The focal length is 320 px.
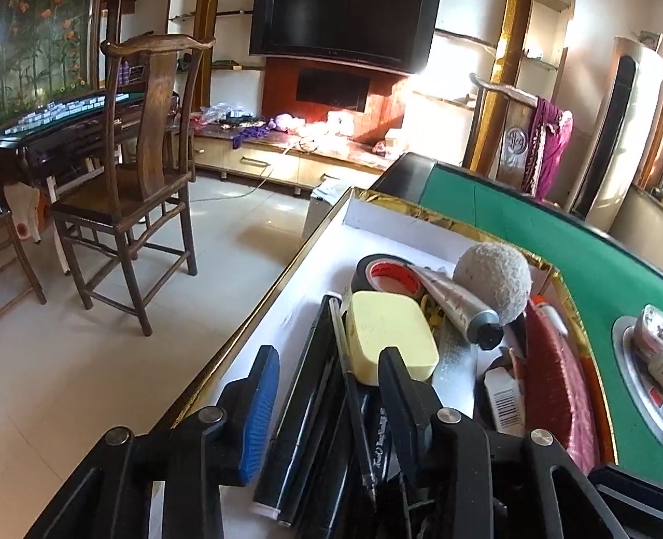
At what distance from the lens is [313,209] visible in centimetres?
131.5

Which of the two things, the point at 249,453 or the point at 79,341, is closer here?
the point at 249,453

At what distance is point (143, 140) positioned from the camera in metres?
0.763

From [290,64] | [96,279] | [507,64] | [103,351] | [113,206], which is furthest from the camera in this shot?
[290,64]

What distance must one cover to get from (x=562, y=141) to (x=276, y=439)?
1340mm

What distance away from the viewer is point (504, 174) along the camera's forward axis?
1.030 metres

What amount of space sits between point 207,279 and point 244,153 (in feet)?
3.524

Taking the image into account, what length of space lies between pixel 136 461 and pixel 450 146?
90.55 inches

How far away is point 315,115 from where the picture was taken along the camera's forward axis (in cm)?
215.3

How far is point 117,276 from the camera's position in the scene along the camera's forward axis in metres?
1.219

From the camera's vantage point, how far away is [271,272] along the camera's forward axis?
145.4 centimetres

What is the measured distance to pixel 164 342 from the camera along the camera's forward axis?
3.415 ft

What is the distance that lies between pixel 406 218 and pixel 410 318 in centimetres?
14.4

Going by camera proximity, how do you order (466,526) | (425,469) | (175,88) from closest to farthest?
(466,526), (425,469), (175,88)

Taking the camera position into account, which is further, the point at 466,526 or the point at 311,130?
the point at 311,130

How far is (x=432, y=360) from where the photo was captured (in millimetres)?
154

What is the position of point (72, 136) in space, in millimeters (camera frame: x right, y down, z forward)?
(-1015, -536, 867)

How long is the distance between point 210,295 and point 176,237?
46.0cm

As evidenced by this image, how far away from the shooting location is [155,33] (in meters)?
1.943

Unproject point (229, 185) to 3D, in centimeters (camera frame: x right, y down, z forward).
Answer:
(-71.3, -59.0, 211.5)

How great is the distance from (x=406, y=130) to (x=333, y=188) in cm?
104.7

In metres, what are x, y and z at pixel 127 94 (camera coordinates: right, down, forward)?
(-1.028, -0.902, 1.197)

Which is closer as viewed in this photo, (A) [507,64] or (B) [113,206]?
(B) [113,206]
